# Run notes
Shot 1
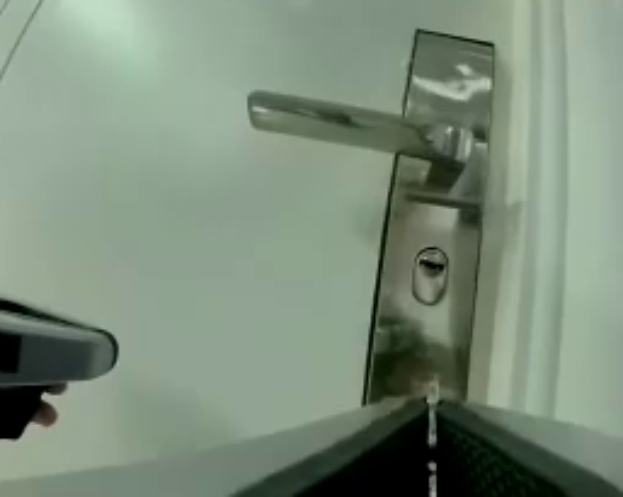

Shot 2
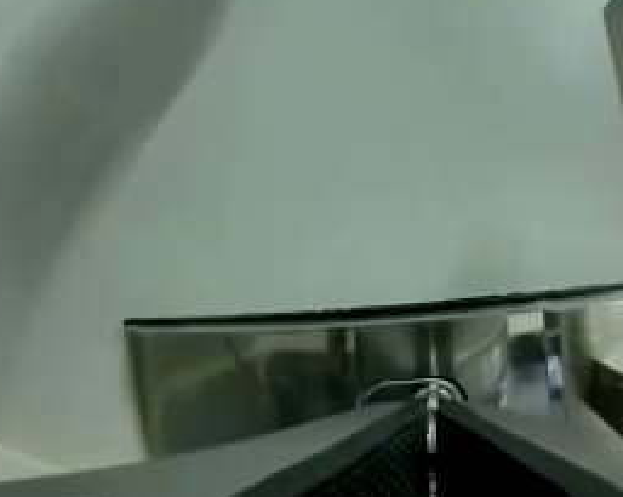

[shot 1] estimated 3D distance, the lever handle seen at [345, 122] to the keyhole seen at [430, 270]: 110 mm
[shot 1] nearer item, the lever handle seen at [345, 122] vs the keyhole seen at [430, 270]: The lever handle
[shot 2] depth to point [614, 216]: 113 mm
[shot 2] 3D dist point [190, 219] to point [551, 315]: 157 mm
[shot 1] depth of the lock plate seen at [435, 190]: 238 mm
